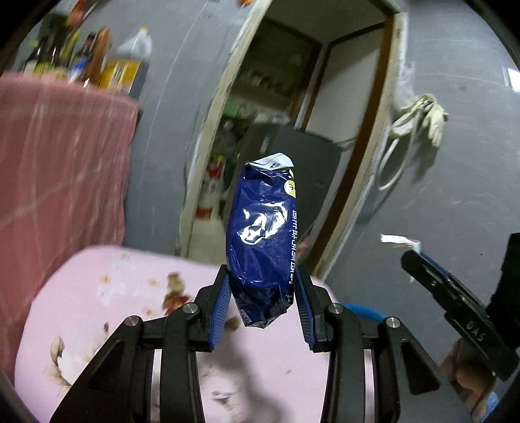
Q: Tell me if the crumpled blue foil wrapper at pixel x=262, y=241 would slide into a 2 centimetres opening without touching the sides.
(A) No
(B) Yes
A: (A) No
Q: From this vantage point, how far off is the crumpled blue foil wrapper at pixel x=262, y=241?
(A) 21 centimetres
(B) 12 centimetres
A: (B) 12 centimetres
